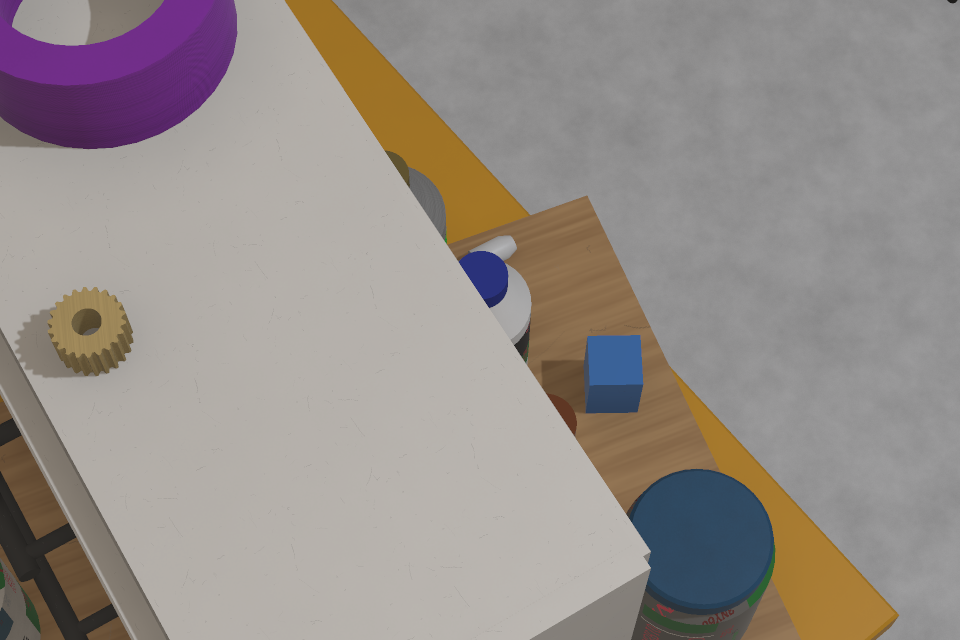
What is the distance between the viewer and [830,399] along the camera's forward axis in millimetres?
2105

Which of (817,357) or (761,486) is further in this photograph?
(817,357)

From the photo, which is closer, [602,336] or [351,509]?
[351,509]

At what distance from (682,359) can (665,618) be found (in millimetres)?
1131

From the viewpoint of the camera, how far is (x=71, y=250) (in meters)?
0.75

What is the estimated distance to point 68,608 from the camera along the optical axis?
40.27 inches

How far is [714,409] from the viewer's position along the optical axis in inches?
82.64

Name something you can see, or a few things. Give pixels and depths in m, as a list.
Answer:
- jar (702,556): 0.997 m

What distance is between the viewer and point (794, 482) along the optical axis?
2063mm

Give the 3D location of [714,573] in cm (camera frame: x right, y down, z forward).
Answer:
(12.2, 13.2, 99.3)

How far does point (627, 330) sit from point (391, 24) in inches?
47.63

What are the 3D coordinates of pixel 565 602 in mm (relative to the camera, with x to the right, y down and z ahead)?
(31, 102, 686)

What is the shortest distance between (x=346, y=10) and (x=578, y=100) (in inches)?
12.09

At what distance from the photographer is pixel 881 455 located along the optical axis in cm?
207.7

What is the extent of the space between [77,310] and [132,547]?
92 millimetres

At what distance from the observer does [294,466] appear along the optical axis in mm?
708

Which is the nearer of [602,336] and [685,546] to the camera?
[685,546]

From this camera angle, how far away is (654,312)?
2149 mm
